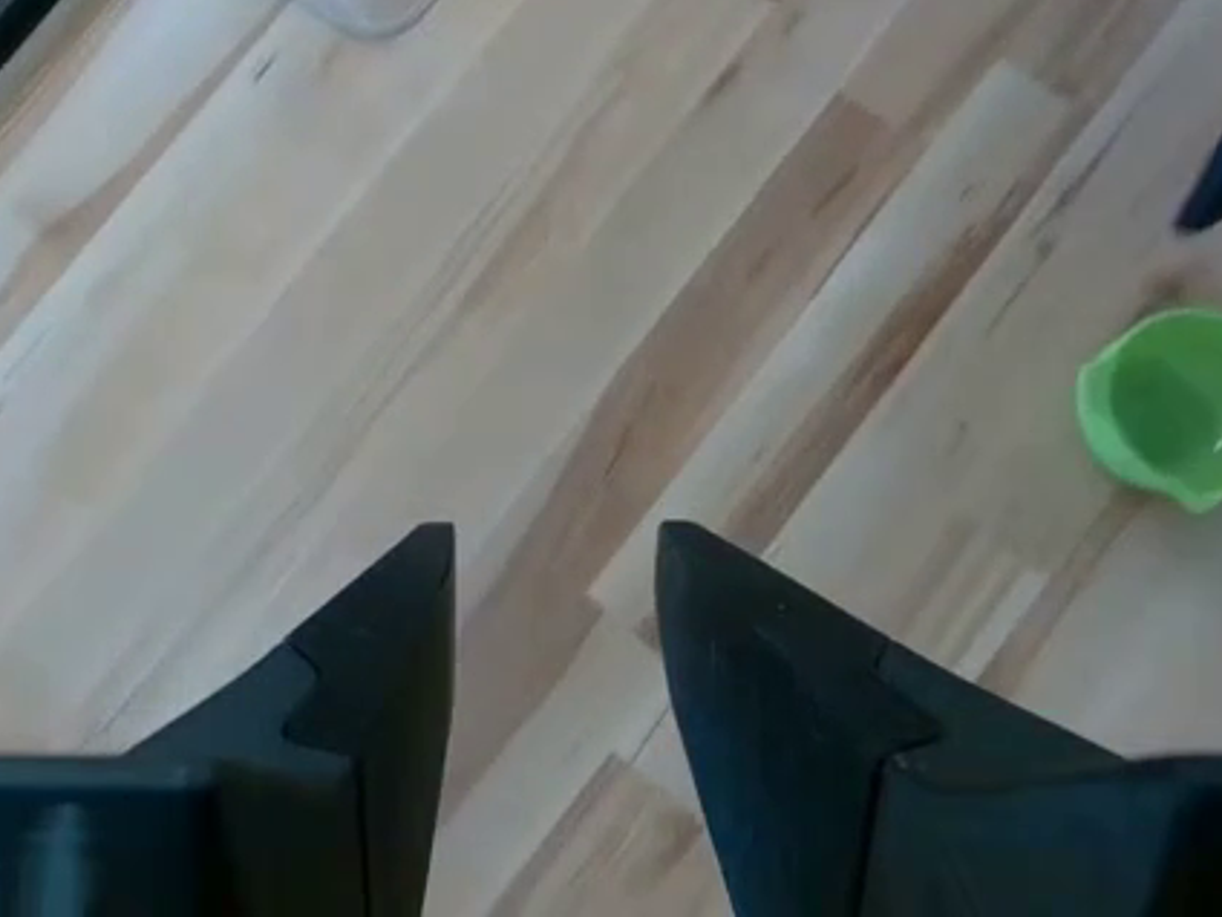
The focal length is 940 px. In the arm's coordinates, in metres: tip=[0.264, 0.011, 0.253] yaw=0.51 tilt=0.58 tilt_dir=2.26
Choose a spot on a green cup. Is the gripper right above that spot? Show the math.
Green cup: at (1220, 413)
Where the gripper would land: (589, 598)
Gap right in the image: about 0.236 m
Gap up in the image: about 0.066 m
Image right, in the arm's axes = (cos(yaw), sin(yaw)) = (cos(0.51), sin(0.51)) = (0.873, 0.488)
Image up, in the arm's axes = (-sin(yaw), cos(yaw)) = (-0.488, 0.873)
Move = gap right * image right + gap up * image up = 0.236 * (0.873, 0.488) + 0.066 * (-0.488, 0.873) = (0.174, 0.173) m
Target = tip + move = (0.264, 0.011) + (0.174, 0.173) = (0.438, 0.184) m
Distance to move = sqrt(0.174^2 + 0.173^2) = 0.245 m
Lined up (within 0.02 m)? 0.245 >= 0.02, so no
